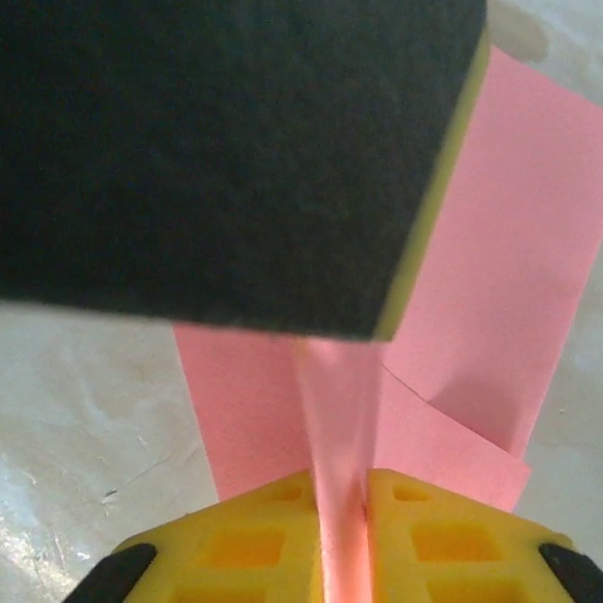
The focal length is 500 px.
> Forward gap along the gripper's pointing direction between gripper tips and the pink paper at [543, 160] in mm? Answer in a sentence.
Depth-wise, along the approach, the pink paper at [543, 160] lies in front of the fingers by 72 mm.
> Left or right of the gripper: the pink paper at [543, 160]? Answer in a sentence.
To bring the tool in line with the pink paper at [543, 160], nudge it right.
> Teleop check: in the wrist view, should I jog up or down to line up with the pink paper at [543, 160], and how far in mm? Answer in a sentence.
The up/down offset of the pink paper at [543, 160] from the tool axis, in the gripper's own frame, is 50 mm up.
